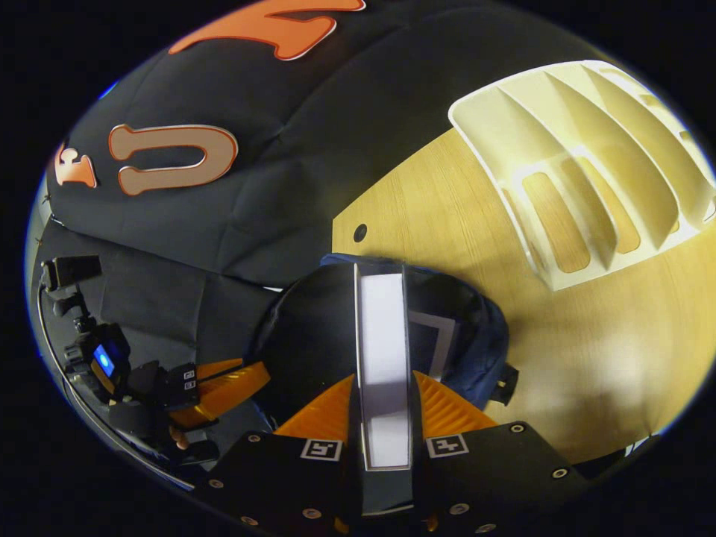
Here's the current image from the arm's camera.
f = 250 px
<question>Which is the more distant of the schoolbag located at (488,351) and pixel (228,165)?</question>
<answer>pixel (228,165)</answer>
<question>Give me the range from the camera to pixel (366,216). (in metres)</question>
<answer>0.616 metres</answer>
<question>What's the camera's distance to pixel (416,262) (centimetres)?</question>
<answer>45.1 centimetres</answer>
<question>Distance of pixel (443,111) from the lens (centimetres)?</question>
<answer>37.3 centimetres</answer>
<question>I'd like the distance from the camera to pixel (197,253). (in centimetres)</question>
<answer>61.0 centimetres</answer>
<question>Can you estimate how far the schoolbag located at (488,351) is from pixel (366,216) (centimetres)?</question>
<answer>47.4 centimetres</answer>
